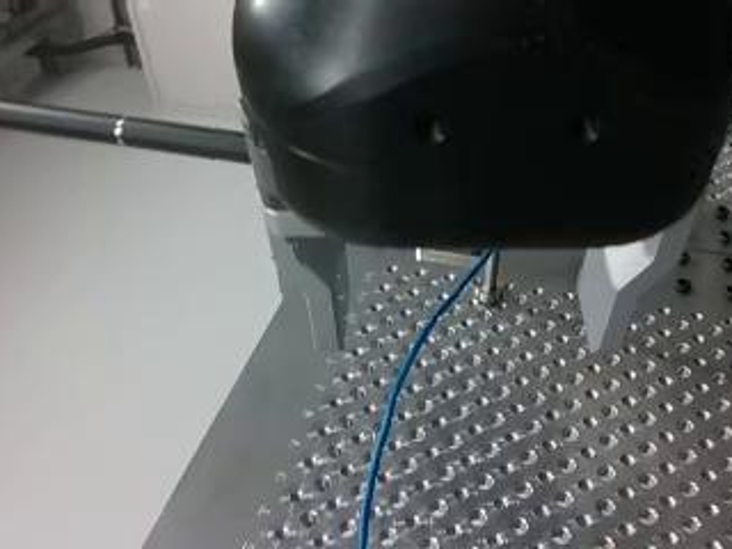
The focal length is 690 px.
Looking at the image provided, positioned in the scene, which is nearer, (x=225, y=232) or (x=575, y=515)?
(x=575, y=515)

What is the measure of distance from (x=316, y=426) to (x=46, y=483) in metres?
1.035

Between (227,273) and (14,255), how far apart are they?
506mm

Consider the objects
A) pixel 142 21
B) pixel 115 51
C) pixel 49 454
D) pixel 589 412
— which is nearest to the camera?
pixel 589 412

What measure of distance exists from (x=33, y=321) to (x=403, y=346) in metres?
1.316

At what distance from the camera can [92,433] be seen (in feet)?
4.268

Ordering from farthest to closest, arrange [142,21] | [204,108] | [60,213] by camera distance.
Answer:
[204,108] > [142,21] > [60,213]

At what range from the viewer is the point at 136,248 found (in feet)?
5.491

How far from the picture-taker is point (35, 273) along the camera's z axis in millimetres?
1628

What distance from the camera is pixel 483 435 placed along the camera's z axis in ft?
1.210

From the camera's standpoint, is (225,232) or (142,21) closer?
(225,232)

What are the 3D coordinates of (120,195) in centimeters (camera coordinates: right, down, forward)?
(-62.2, -20.0, 182.4)

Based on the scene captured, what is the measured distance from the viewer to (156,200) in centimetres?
180.6

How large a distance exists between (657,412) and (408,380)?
14.0cm

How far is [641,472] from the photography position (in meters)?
0.349

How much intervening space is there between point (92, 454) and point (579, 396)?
1099 millimetres

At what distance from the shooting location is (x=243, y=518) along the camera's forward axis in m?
0.342

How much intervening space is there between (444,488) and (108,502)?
39.81 inches

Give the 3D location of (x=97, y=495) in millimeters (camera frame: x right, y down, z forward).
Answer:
(-453, 374, 1208)

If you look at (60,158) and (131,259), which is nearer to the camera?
(131,259)

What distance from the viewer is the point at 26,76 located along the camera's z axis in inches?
87.16

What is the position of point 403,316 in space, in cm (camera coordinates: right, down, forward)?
(2.4, 2.7, 44.6)

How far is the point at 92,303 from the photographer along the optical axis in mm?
1552
